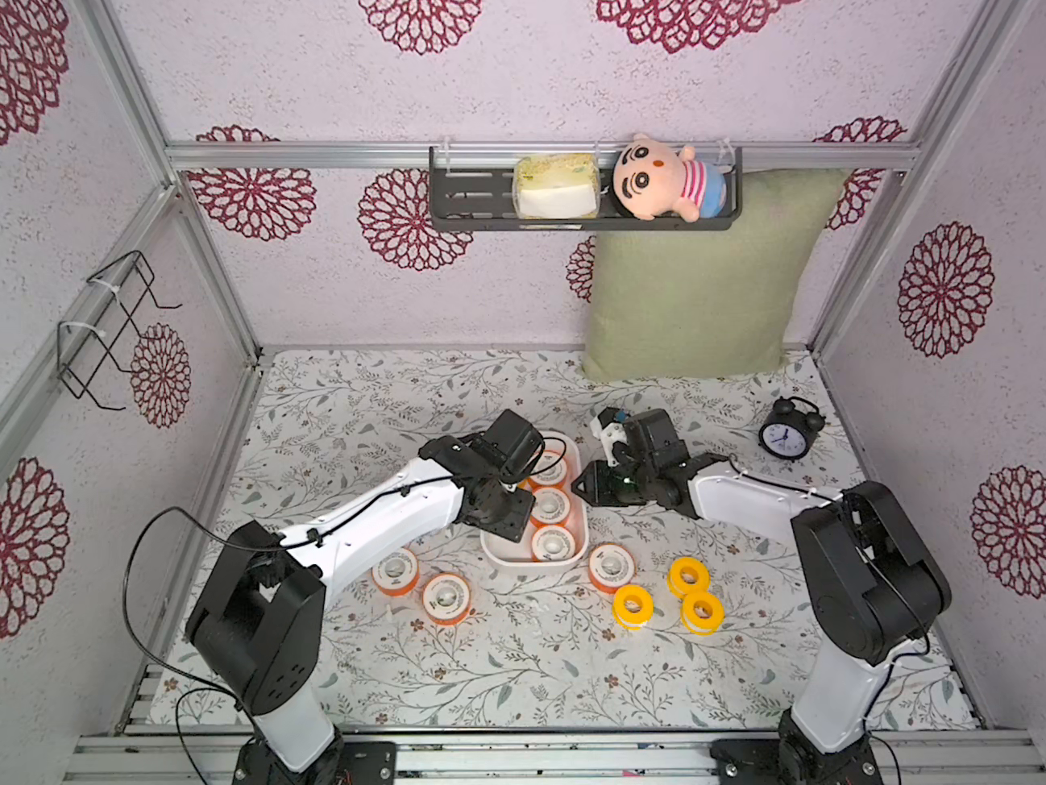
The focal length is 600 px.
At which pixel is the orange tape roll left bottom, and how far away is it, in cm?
(446, 600), 90.0 cm
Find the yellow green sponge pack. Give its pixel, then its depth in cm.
(547, 186), 92.3 cm
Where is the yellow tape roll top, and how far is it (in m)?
(686, 575), 0.917 m
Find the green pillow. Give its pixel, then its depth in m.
(665, 303), 1.032 m
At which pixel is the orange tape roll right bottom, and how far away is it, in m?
(611, 566), 0.933 m
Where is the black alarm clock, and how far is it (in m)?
(794, 420), 1.027 m
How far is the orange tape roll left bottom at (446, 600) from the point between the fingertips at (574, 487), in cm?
26.5
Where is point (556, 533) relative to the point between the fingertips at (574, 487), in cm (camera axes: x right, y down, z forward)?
-3.1, 7.0, -1.8
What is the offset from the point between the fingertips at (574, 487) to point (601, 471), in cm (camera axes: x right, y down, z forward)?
2.8, -3.6, -9.6
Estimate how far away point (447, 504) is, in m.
0.59
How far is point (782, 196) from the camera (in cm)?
96.2
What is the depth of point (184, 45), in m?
0.83
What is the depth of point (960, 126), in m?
0.90
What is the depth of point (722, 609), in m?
0.88
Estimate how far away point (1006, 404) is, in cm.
82.4
